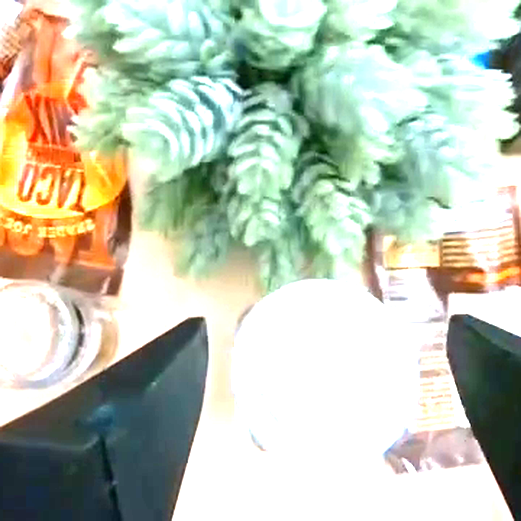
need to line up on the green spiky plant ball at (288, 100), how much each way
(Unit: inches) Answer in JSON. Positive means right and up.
{"right_in": -0.3, "up_in": 2.0}
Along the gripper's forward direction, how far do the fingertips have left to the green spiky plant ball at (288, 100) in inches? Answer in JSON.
{"estimate_in": 1.4}
